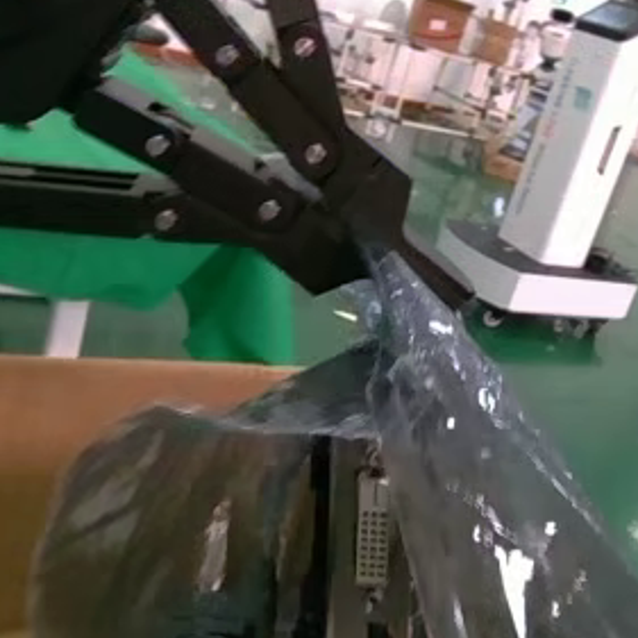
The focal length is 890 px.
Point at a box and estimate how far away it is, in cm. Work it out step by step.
Location: (439, 19)
Edges: (412, 11), (466, 29)
Span in the image = √((466 - 412)² + (29 - 11)²) = 57 px
True span ≈ 37.3 cm
Depth = focal length × true span / span in the image = 890 × 37.3 / 57 = 582.4 cm
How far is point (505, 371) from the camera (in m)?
2.882
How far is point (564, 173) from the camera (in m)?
3.141
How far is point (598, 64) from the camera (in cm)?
306.3
